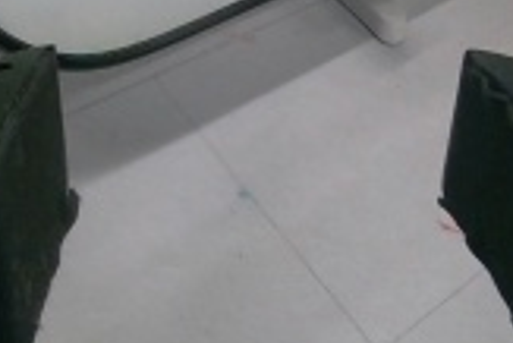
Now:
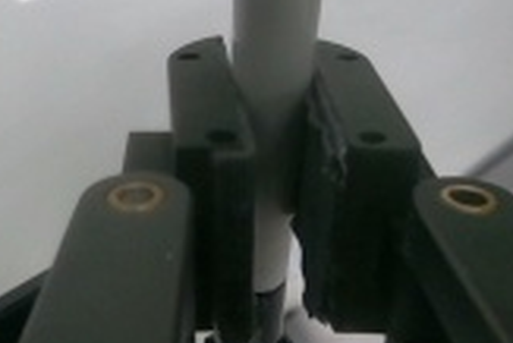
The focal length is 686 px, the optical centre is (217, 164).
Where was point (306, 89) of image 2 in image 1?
on the gripper
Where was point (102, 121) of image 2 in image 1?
out of view
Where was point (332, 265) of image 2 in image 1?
on the gripper
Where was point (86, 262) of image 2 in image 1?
on the gripper
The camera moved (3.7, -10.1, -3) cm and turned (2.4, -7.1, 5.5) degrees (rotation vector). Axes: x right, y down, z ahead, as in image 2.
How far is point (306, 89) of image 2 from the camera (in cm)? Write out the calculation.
Match in image 1: it moves with the camera, so can't triangulate
Depth by eye ≈ 10.2 cm
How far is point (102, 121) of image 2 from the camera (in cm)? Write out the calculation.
Match in image 1: out of view, so can't triangulate
Depth by eye ≈ 18.8 cm
